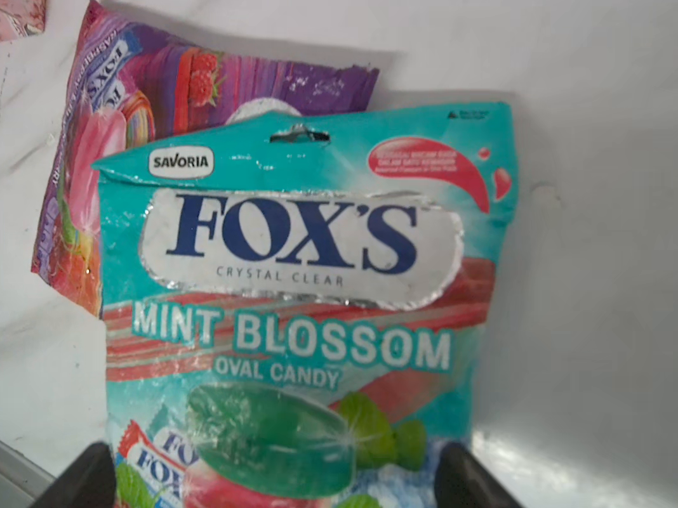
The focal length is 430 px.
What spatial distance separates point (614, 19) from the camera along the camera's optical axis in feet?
0.425

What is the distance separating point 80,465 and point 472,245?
104mm

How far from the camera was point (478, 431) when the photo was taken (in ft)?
0.494

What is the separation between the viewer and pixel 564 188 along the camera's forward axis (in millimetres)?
137

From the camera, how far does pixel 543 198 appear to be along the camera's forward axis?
0.139 meters

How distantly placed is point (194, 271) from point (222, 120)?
50 mm

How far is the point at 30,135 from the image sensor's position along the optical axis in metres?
0.211

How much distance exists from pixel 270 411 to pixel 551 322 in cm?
8.8

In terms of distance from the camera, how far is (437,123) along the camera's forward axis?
124 mm

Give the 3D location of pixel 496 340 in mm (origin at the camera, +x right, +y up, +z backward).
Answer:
(48, -25, -146)

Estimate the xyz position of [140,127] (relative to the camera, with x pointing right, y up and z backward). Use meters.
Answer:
(-0.075, 0.045, -0.149)

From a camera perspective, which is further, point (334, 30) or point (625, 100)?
point (334, 30)

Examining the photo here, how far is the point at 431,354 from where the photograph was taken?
0.398 ft

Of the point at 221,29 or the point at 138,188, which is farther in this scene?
the point at 221,29

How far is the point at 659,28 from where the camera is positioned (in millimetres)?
127

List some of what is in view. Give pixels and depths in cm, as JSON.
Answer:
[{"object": "teal mint pouch", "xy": [291, 286], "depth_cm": 12.3}, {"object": "purple-pink pouch", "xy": [139, 128], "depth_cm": 14.9}]

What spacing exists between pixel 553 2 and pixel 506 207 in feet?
0.201
